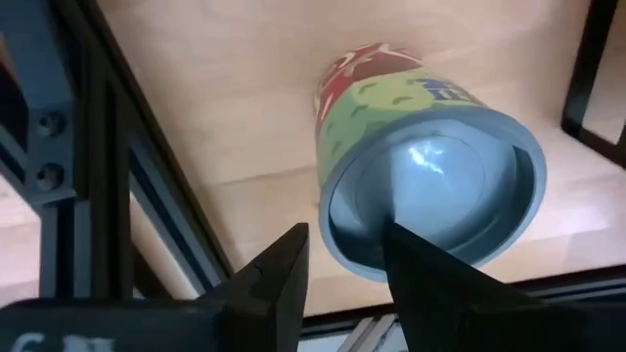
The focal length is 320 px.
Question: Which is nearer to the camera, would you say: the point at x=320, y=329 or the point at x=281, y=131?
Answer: the point at x=281, y=131

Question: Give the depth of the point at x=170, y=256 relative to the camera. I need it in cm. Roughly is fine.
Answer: About 21 cm from the camera.

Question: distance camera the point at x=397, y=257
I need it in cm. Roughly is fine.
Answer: It's roughly 9 cm from the lens.

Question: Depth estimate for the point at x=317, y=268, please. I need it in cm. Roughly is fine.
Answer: 23 cm, roughly.

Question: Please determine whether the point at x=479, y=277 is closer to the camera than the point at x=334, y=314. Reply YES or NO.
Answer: YES

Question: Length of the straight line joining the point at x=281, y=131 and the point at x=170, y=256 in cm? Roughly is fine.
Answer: About 12 cm apart.

